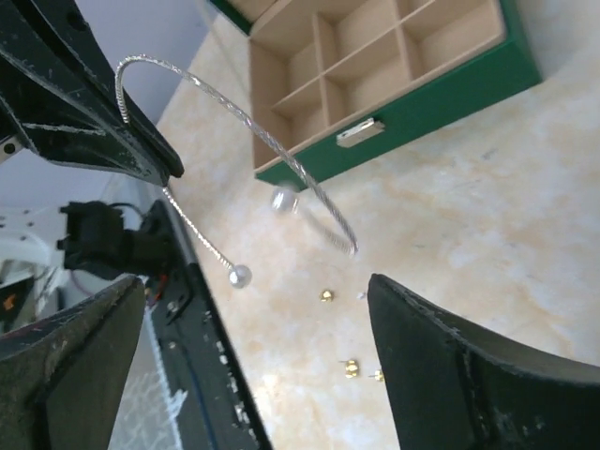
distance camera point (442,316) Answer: 105 millimetres, roughly.
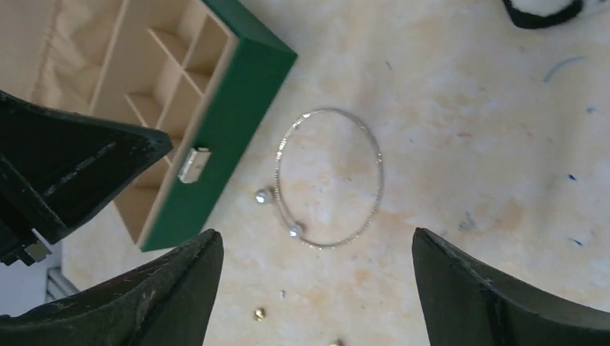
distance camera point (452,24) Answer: 233 millimetres, roughly.
